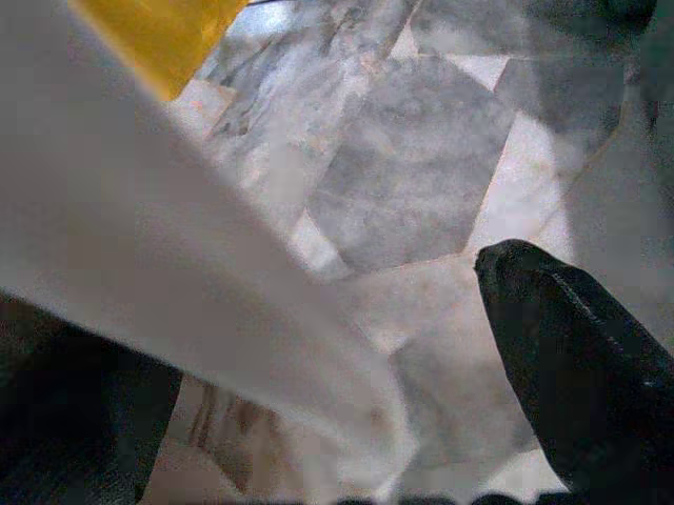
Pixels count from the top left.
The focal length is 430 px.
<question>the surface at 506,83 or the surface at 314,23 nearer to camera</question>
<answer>surface at 506,83</answer>
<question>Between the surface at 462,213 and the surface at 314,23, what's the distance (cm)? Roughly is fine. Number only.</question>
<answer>62</answer>
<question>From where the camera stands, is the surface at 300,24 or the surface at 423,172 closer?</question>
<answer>surface at 423,172</answer>
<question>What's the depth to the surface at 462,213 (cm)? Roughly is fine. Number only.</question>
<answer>74</answer>
